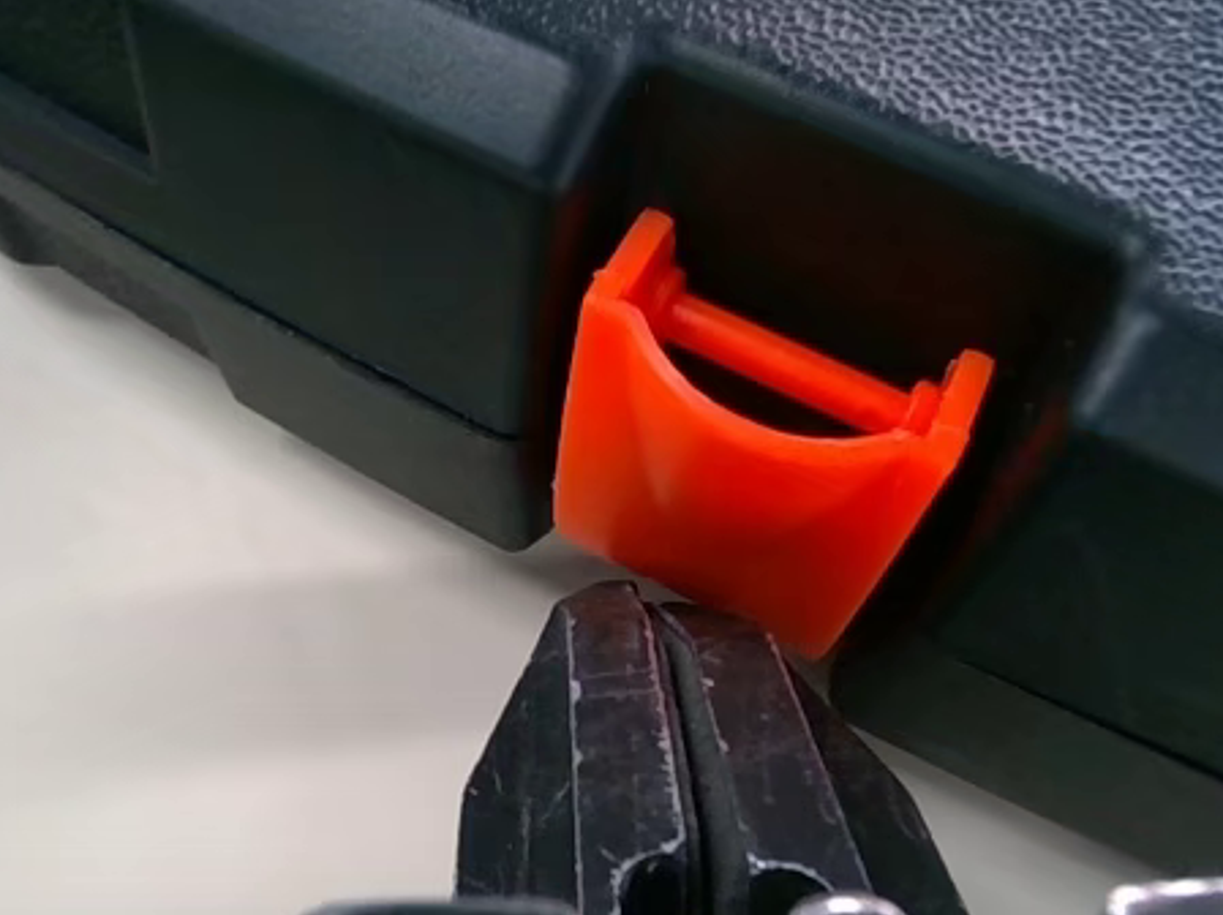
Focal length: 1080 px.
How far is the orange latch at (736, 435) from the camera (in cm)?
7.3
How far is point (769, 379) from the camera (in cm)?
7.8
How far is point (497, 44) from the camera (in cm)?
6.9
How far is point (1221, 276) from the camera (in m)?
0.065
